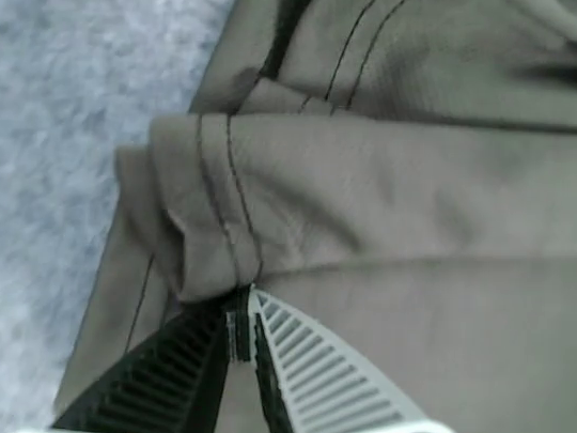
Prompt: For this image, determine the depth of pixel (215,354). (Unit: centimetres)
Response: Estimated at 10.6 cm.

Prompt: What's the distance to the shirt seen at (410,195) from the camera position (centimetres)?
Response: Close to 12.4 cm.

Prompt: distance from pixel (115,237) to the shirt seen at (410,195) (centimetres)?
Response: About 7.5 cm apart.

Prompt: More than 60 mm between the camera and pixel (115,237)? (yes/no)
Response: Yes.

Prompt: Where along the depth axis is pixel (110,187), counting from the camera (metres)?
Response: The camera is 0.118 m from pixel (110,187).

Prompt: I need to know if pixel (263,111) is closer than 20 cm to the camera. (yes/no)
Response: Yes.

